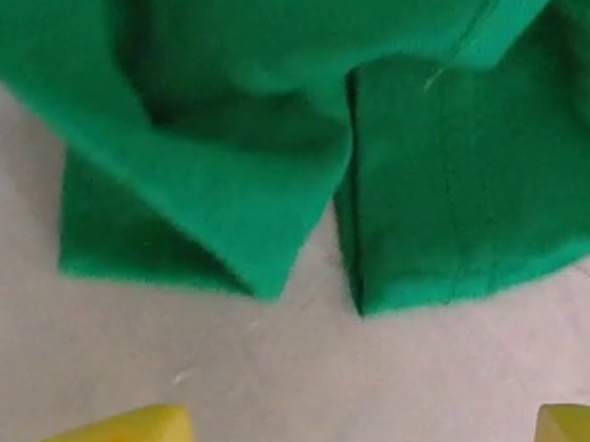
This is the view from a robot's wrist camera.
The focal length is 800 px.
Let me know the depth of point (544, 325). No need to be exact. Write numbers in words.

Thirteen centimetres.

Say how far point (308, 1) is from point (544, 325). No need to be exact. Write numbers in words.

Seven centimetres.

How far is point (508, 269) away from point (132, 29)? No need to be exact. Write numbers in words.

Seven centimetres.

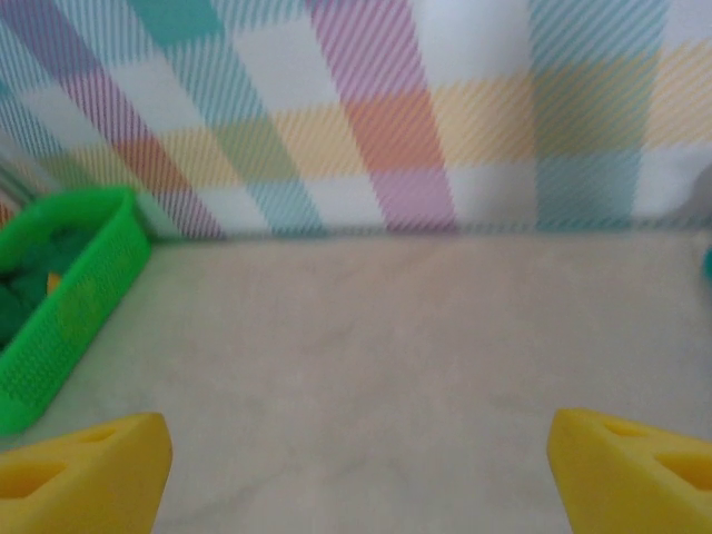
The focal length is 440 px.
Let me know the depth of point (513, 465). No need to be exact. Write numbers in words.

Thirty-three centimetres.

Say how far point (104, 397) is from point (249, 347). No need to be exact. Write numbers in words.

Nineteen centimetres.

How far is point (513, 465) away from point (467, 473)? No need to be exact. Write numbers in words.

Three centimetres.

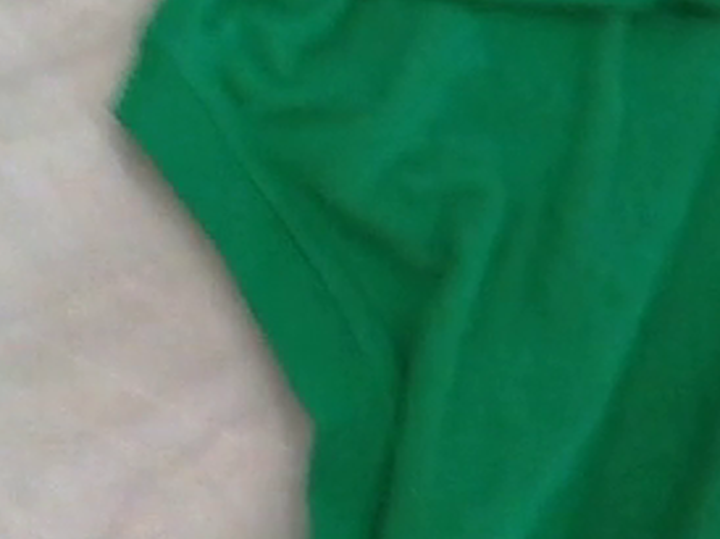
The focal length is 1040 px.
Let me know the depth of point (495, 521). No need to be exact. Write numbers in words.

Twenty-four centimetres.

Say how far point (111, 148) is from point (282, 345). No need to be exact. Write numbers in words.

Seven centimetres.

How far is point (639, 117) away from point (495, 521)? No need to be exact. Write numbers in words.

Thirteen centimetres.

